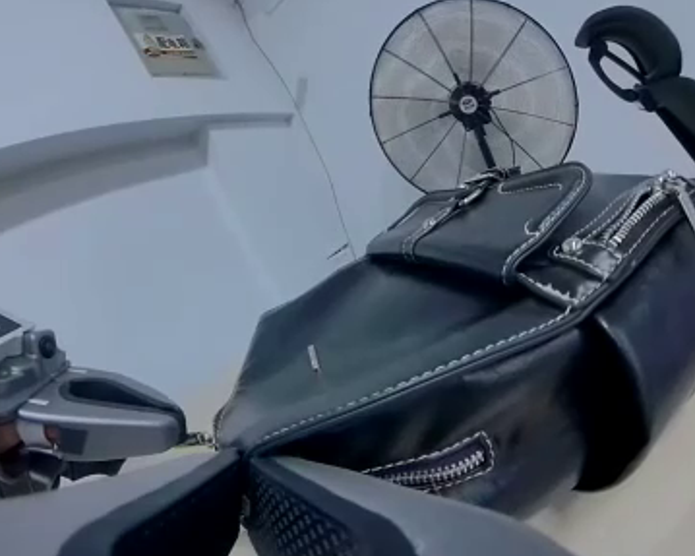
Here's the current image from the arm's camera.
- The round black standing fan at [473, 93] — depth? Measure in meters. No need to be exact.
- 1.04 meters.
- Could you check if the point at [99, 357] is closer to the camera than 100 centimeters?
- Yes.
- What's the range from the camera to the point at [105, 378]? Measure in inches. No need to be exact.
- 6 inches.
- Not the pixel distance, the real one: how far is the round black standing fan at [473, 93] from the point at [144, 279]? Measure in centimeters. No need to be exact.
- 133 centimeters.
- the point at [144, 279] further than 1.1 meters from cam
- No.
